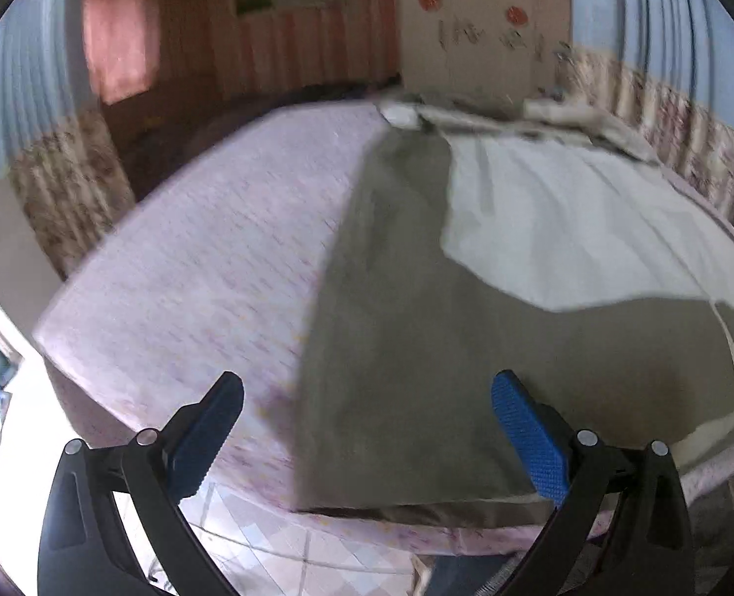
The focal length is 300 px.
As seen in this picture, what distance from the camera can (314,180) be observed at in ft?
0.92

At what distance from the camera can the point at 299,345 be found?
144mm

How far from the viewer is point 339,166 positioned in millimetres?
306

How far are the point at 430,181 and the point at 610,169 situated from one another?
25.4 cm

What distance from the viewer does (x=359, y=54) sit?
7.896 ft

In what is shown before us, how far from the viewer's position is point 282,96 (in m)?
2.12

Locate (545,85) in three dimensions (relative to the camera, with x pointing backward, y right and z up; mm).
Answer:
(-1887, 1624, 1902)

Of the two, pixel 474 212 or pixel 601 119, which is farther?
pixel 601 119

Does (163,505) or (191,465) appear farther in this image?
(191,465)

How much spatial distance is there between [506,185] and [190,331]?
26.3 cm

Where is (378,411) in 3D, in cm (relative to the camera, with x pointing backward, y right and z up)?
(-11.7, 0.4, -4.6)

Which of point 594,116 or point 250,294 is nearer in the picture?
point 250,294

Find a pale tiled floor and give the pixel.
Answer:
[286,555]

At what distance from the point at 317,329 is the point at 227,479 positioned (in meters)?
0.09

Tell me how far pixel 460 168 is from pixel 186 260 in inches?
9.91

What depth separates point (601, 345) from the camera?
12.9 centimetres

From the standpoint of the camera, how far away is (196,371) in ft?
0.44

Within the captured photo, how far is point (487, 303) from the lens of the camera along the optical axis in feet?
0.49
